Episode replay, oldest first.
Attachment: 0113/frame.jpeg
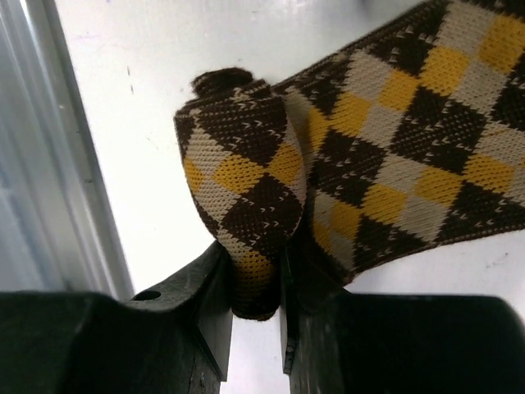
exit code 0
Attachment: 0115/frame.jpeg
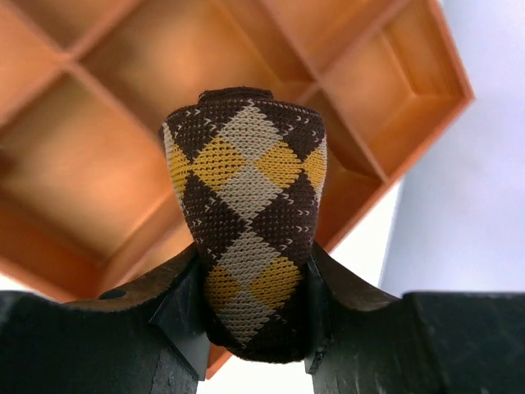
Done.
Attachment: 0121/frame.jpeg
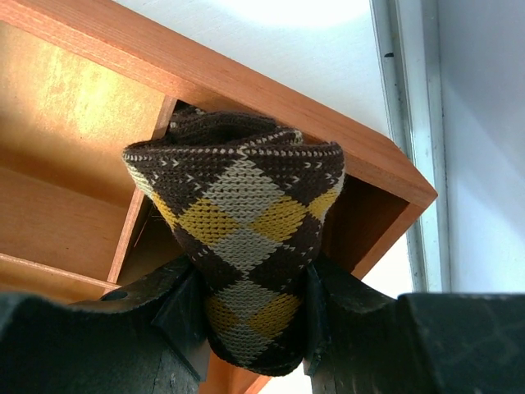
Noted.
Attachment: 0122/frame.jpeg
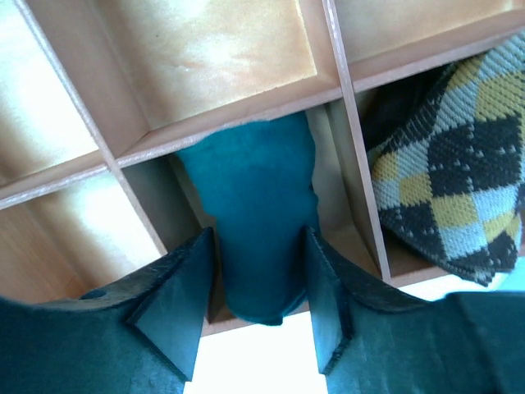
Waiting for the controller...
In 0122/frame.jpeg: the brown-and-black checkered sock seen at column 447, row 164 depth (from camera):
4.4in
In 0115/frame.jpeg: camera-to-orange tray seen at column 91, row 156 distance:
7.1in
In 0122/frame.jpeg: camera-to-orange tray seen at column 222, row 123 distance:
4.3in
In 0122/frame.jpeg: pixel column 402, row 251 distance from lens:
5.7in
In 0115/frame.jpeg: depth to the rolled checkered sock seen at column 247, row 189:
3.6in
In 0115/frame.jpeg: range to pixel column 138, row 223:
8.0in
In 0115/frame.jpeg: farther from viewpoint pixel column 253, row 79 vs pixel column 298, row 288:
pixel column 253, row 79
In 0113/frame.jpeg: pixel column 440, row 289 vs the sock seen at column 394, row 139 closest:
the sock seen at column 394, row 139
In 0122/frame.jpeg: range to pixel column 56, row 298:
6.9in
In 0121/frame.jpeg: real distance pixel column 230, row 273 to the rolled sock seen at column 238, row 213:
0.8in
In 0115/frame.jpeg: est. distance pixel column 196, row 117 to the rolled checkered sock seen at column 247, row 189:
1.0in
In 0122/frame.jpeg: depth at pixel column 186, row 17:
5.2in
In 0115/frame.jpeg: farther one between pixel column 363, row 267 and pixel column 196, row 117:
pixel column 363, row 267
